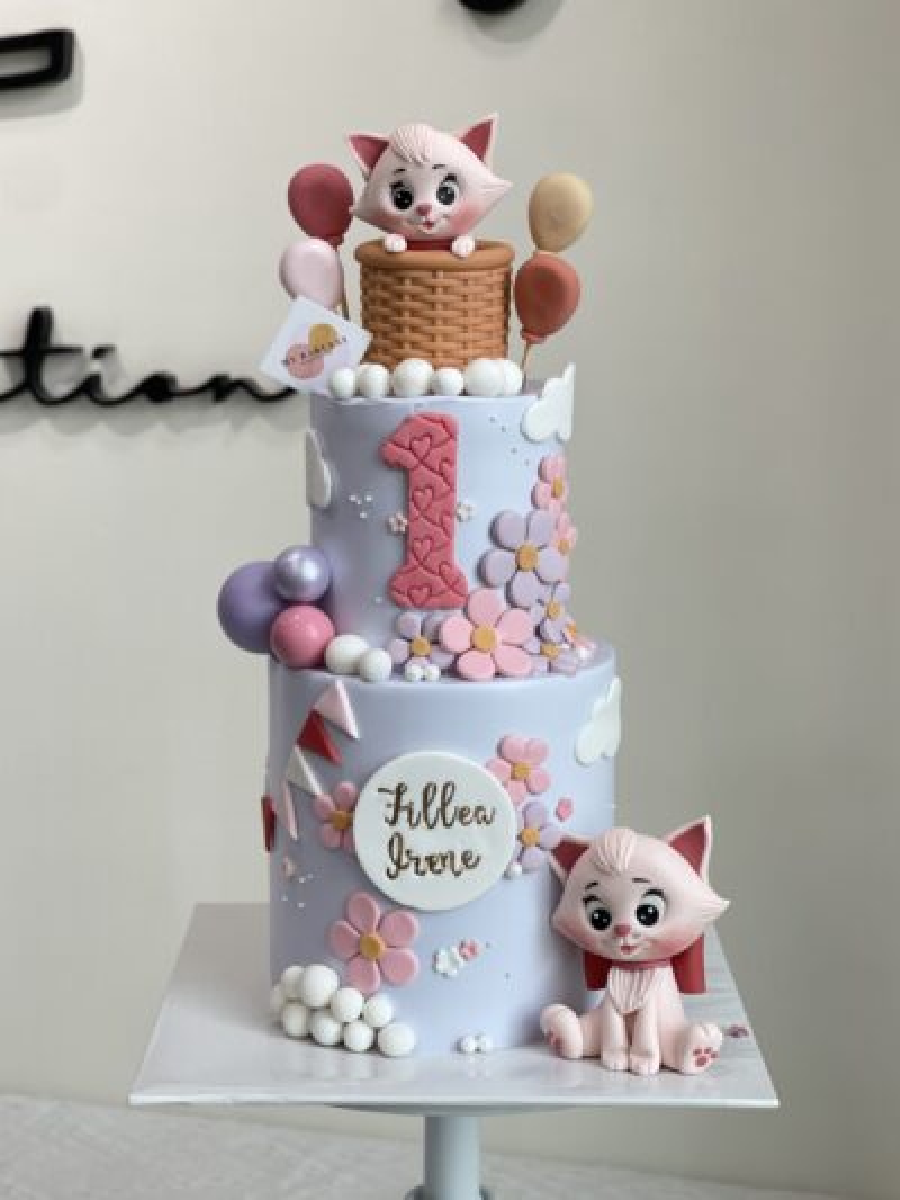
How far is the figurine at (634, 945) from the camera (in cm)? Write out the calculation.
Edge pixels: (634, 830), (634, 1075)
True span ≈ 12.2 cm
Span in the image = 1075 − 830 = 245 px
Focal length ≈ 2210 px
Depth = focal length × true span / span in the image = 2210 × 12.2 / 245 = 110.0 cm
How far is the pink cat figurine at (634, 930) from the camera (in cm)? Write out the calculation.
Edge pixels: (636, 831), (636, 1075)
True span ≈ 12.2 cm
Span in the image = 1075 − 831 = 244 px
Depth = focal length × true span / span in the image = 2210 × 12.2 / 244 = 110.5 cm
